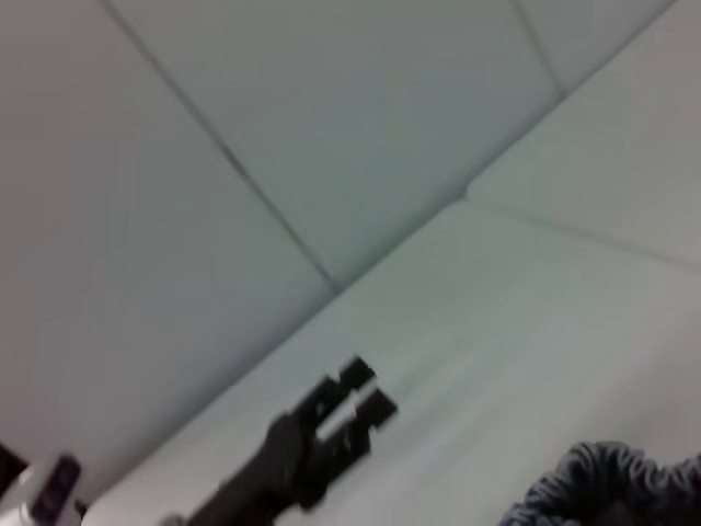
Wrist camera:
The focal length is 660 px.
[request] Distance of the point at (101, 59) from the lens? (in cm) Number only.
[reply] 61.9
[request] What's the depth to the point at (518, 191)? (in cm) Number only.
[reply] 73.5
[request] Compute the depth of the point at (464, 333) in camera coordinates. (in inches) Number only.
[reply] 23.8
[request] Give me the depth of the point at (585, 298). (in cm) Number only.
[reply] 55.4
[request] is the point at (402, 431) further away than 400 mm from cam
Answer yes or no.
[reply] yes
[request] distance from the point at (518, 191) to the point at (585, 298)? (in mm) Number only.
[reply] 212
